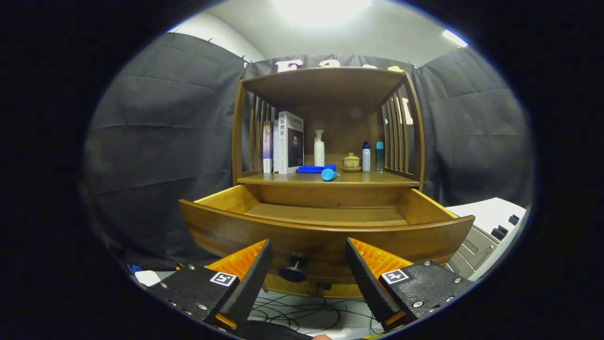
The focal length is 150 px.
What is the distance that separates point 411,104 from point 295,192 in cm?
49.2

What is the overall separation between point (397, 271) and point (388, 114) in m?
0.675

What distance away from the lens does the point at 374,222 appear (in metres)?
0.377

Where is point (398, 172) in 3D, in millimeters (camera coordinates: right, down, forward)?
(329, -15, 482)

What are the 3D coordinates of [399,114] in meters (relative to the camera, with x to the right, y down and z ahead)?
(0.347, -0.263, 0.456)

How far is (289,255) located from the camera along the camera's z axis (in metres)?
0.188

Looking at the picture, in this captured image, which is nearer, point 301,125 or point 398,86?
point 398,86

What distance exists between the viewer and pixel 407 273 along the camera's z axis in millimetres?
60

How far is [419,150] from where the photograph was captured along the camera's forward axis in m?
0.319

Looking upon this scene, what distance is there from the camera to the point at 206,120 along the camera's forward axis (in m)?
0.885

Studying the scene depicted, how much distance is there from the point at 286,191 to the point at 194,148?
2.532 feet

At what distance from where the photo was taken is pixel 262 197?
56.2 cm

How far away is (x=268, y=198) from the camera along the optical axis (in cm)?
55.7

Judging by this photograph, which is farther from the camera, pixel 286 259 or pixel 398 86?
pixel 398 86

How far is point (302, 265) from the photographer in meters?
0.185

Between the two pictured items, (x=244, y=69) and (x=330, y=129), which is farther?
(x=244, y=69)

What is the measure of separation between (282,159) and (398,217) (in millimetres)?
463

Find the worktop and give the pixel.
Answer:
(377,178)
